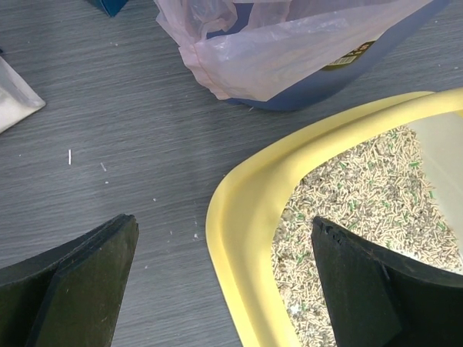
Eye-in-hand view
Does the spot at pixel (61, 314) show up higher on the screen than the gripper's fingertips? no
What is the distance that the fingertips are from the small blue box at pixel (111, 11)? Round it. 32 centimetres
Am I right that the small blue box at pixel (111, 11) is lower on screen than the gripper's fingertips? no
